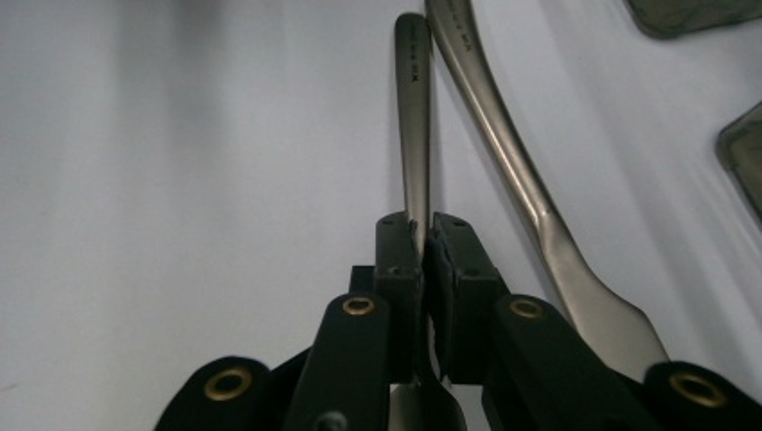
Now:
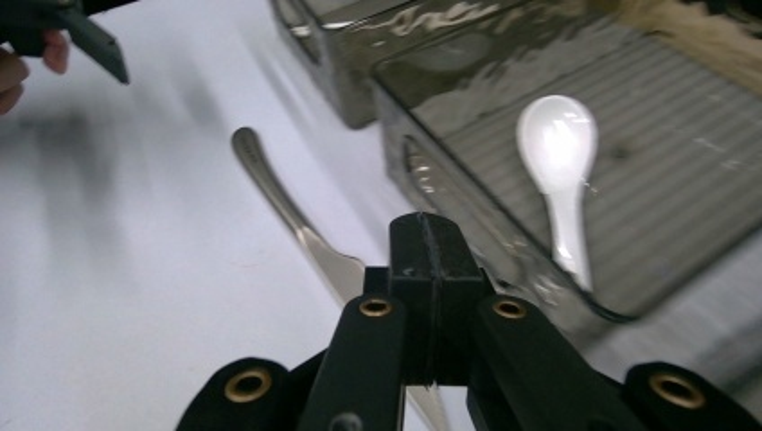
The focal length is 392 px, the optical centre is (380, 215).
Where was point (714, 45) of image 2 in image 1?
out of view
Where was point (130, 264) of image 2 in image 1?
[224, 169]
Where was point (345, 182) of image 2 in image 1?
[627, 139]
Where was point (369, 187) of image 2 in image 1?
[673, 165]
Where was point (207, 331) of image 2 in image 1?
hidden
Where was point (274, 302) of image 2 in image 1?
hidden
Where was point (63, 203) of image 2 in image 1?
[139, 27]
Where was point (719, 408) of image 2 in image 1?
on the gripper
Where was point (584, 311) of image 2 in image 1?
out of view
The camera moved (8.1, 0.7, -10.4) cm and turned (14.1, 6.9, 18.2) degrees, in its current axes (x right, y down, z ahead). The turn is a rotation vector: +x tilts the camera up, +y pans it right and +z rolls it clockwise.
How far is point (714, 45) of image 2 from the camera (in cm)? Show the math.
Same point in image 1: out of view, so can't triangulate
Estimated depth: about 27.4 cm
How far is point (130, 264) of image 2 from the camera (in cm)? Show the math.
Same point in image 1: (224, 169)
Lens distortion: small
Without the rotation = (224, 169) rotated by (-14.1, -6.9, -18.2) degrees = (172, 328)
Disparity in y = 328 - 264 = 64 px
Pixels from centre = 328 - 215 = 113 px
Depth = (focal length * move down - pixels from centre * move ahead) / disparity = (392 * 0.7 - 113 * (-10.4)) / 64 = (274.4 - (-1175.2)) / 64 = 1449.6 / 64 = 22.6 cm
